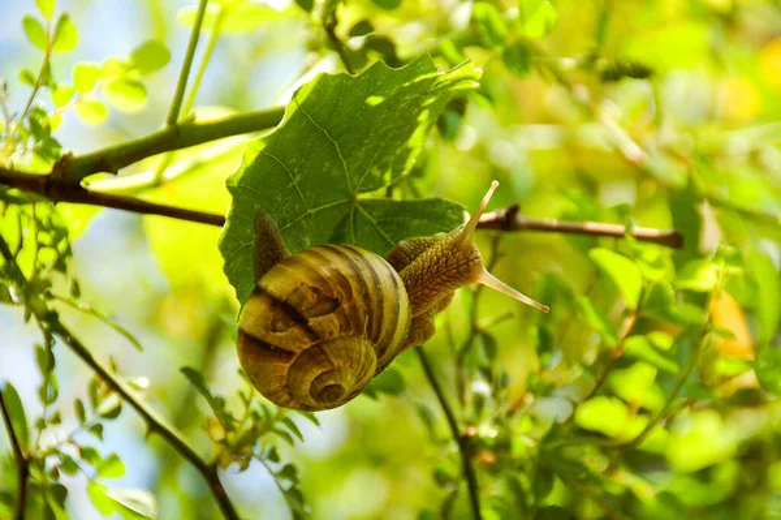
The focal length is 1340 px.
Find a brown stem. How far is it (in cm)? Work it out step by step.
Location: (577, 228)
Edge pixels: (480, 218), (681, 239)
Apparent size = √((681 - 480)² + (239 - 218)²) = 202 px
Actual size ≈ 3.8 cm
Depth = focal length × actual size / apparent size = 1340 × 3.8 / 202 = 25.2 cm
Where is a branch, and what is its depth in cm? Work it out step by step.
Location: (164, 144)
Edge pixels: (52, 172), (284, 110)
Apparent size = √((284 - 52)² + (172 - 110)²) = 240 px
Actual size ≈ 4.4 cm
Depth = focal length × actual size / apparent size = 1340 × 4.4 / 240 = 24.6 cm
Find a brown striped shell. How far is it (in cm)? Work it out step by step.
Location: (322, 326)
Edge pixels: (253, 383), (392, 269)
Apparent size = √((392 - 253)² + (383 - 269)²) = 180 px
Actual size ≈ 3.2 cm
Depth = focal length × actual size / apparent size = 1340 × 3.2 / 180 = 23.8 cm
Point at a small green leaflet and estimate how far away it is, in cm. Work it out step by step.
Location: (342, 164)
Edge pixels: (223, 256), (470, 65)
Apparent size = √((470 - 223)² + (256 - 65)²) = 312 px
Actual size ≈ 5.6 cm
Depth = focal length × actual size / apparent size = 1340 × 5.6 / 312 = 24.1 cm
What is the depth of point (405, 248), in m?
0.257
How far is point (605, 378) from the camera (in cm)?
28.0
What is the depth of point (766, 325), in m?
0.284
